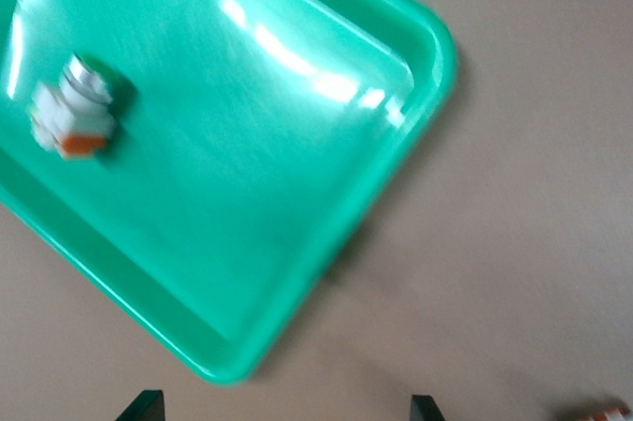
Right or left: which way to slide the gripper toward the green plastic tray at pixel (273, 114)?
Left, as far as I can tell.
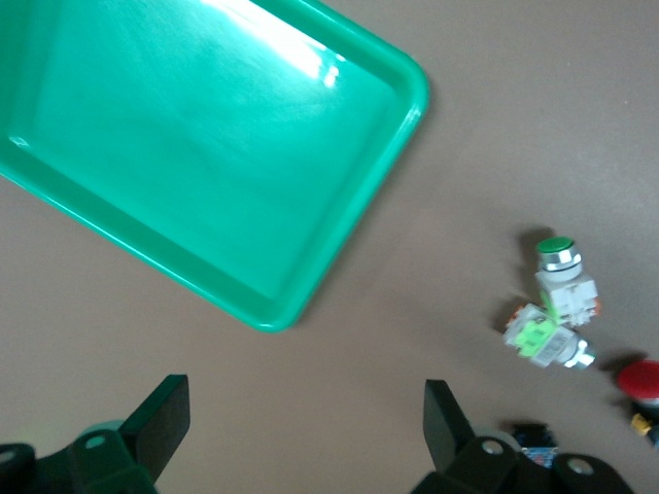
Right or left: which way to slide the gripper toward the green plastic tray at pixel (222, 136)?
Left, as far as I can tell.
